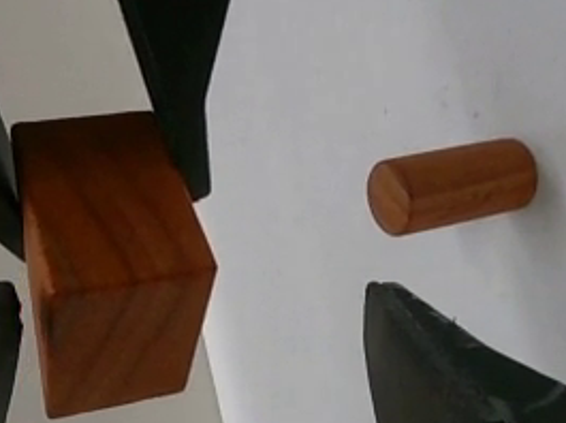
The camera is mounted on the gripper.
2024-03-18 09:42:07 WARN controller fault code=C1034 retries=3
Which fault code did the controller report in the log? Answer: C1034
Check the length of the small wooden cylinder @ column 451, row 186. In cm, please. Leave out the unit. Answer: 6.5
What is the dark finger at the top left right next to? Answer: It is right next to the wooden block with flat, square-edged sides.
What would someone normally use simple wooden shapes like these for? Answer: Building or stacking play
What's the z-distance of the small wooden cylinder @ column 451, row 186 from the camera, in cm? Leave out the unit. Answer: 30.2
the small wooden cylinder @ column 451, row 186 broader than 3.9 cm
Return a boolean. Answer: false
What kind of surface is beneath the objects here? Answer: A plain white surface
